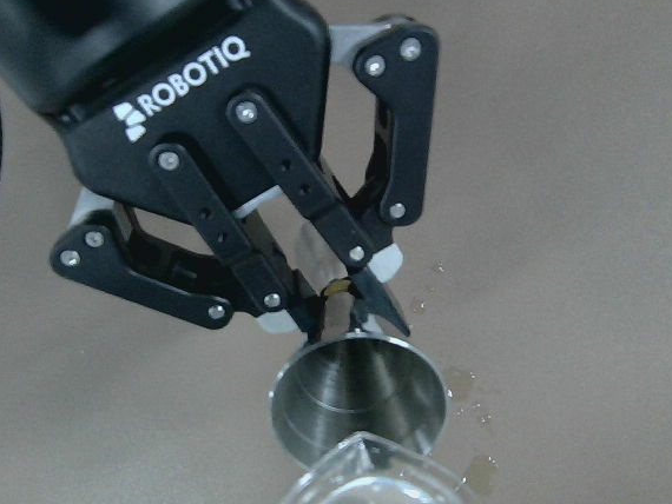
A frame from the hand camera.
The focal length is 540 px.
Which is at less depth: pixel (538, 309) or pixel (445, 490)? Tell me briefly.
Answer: pixel (445, 490)
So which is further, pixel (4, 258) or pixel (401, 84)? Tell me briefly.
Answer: Farther: pixel (4, 258)
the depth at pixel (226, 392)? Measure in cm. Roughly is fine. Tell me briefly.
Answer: Roughly 32 cm.
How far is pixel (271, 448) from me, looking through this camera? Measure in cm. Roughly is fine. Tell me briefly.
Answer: Approximately 32 cm.
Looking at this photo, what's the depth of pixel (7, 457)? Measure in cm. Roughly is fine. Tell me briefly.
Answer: Estimated at 34 cm.
